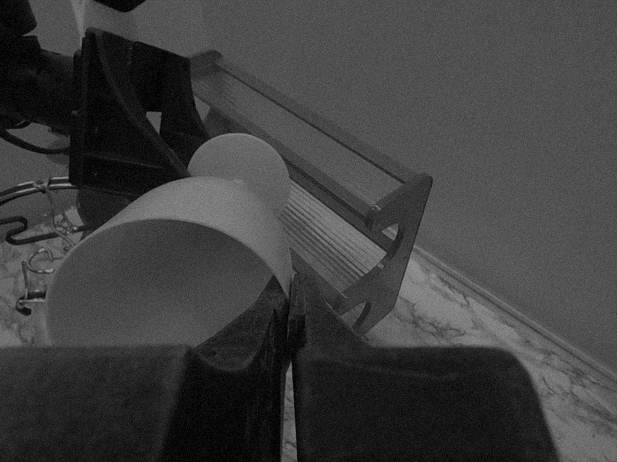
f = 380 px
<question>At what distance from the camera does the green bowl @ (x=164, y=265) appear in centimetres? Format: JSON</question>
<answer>{"answer_cm": 17}</answer>
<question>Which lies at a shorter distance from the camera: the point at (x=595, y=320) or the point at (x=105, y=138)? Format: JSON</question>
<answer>{"answer": "point at (x=105, y=138)"}</answer>
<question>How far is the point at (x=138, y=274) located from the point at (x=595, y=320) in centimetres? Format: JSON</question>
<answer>{"answer_cm": 68}</answer>
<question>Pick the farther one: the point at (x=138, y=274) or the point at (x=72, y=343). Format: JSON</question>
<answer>{"answer": "point at (x=138, y=274)"}</answer>
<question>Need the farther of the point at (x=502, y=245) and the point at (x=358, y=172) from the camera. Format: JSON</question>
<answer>{"answer": "point at (x=502, y=245)"}</answer>
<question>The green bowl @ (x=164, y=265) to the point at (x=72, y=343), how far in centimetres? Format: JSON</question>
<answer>{"answer_cm": 5}</answer>
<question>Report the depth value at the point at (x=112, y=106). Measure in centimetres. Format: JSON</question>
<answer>{"answer_cm": 24}</answer>
